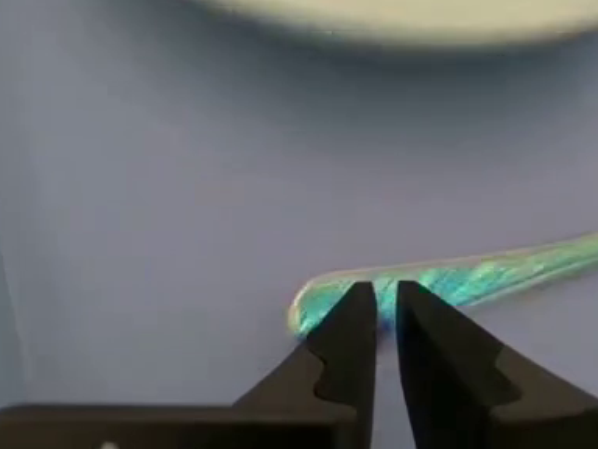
Operator: To separate the fork located at (536, 258) from the gripper, is it good advice to move the fork located at (536, 258) toward the camera image's left?
Robot: no
Operator: If grasping right here misses the fork located at (536, 258), should the retry be further to the left or right in the camera view?
Robot: right
